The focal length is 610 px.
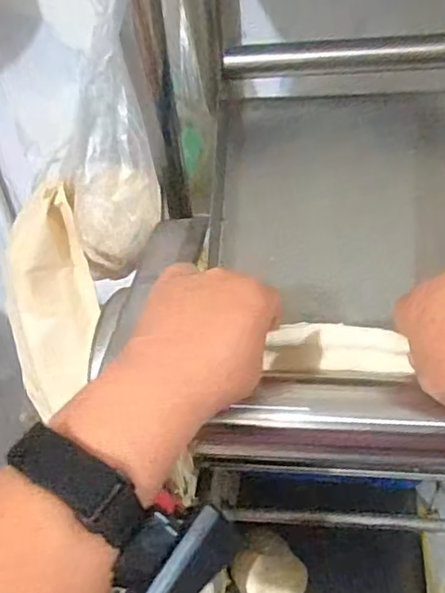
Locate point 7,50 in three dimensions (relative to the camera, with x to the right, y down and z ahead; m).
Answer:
(-0.270, -0.307, 0.815)

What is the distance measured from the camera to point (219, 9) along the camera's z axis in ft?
2.308

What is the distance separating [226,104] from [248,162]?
49 millimetres

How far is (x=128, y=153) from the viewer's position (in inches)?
18.53

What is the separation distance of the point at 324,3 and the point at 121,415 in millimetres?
598

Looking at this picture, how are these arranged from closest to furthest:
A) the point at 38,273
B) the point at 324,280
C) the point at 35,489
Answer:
1. the point at 35,489
2. the point at 324,280
3. the point at 38,273

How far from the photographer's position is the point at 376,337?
0.396 meters

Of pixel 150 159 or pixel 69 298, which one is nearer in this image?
pixel 150 159

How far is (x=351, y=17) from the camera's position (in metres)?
0.713

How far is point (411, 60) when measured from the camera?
19.40 inches

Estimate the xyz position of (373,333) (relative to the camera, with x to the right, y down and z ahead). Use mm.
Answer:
(99, 25, 397)

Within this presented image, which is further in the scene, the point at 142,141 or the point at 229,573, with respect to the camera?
the point at 229,573

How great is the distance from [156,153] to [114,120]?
6.6 cm

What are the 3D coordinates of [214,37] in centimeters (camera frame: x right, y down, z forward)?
(-0.8, -28.6, 71.4)

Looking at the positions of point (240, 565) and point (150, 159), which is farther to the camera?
point (240, 565)

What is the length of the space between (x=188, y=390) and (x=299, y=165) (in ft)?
0.900

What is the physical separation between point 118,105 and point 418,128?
0.235 meters

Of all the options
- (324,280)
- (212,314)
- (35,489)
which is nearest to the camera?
(35,489)

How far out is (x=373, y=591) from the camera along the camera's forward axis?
58.0 centimetres

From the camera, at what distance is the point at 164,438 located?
0.937 ft

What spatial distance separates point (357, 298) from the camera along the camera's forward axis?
17.34 inches

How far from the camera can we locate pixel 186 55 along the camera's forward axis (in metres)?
0.661

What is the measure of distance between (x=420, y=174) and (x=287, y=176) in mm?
106
